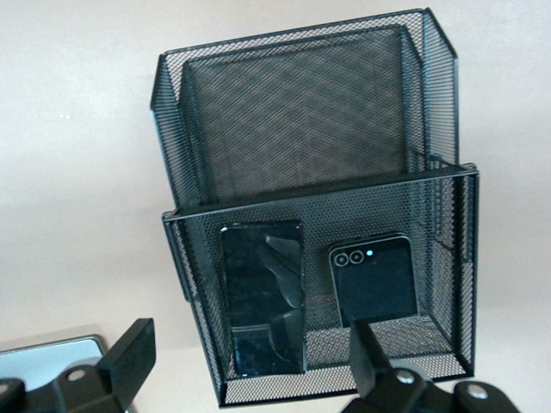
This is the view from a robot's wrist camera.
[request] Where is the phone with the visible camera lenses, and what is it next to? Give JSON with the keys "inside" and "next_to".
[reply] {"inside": "the front compartment of the mesh holder", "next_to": "a longer black phone"}
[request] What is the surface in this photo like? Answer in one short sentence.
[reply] It is a plain, smooth, off-white surface.
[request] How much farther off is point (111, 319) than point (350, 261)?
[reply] 183 mm
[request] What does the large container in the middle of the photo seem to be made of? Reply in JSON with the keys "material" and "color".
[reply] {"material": "metal wire mesh", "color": "black"}
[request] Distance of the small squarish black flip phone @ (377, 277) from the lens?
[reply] 293 mm
